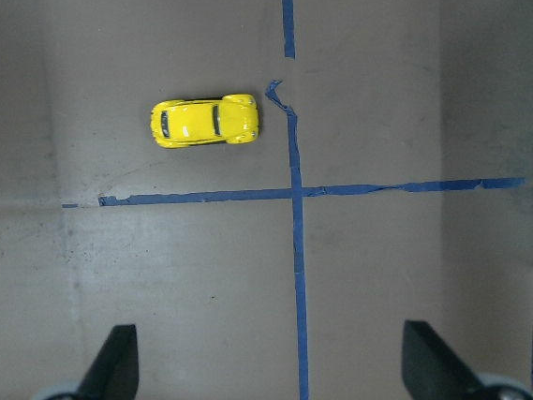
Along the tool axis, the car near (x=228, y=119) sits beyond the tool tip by 10.5 in.
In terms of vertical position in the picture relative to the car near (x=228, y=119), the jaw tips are further down.
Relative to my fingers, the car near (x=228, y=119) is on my left.
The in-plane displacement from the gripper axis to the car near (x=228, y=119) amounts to 0.8 in to the left and 3.5 in up.
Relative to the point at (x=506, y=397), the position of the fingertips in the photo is higher.
